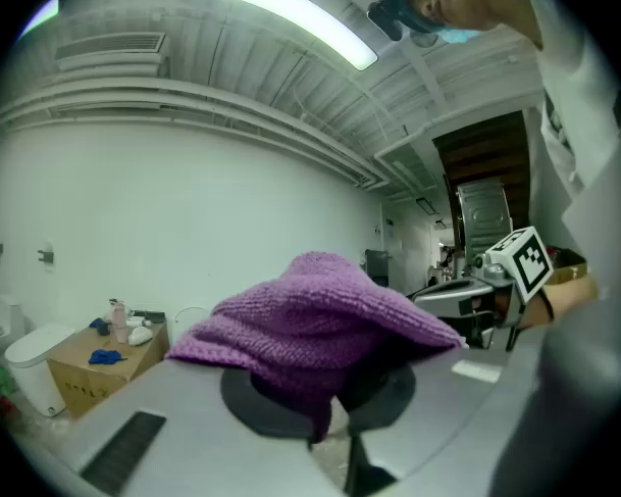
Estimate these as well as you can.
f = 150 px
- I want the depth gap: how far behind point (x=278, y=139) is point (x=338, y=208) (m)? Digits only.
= 0.6
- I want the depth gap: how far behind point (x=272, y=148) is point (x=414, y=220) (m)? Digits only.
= 2.3
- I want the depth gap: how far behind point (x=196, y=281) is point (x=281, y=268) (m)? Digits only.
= 0.5
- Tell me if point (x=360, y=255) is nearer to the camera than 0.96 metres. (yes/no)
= no
